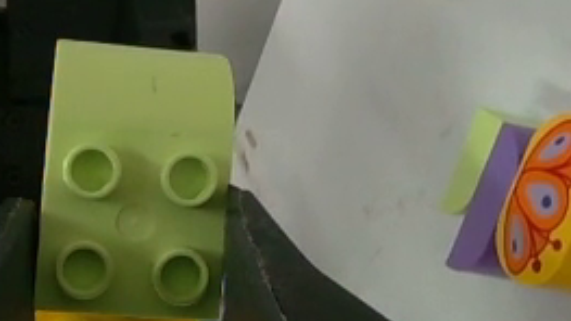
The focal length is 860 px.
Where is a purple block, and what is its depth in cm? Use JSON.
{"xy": [474, 246], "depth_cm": 32.8}
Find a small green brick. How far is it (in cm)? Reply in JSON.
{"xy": [142, 120], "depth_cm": 14.8}
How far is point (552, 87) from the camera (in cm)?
35.1
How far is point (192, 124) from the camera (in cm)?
14.8
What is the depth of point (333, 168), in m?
0.532
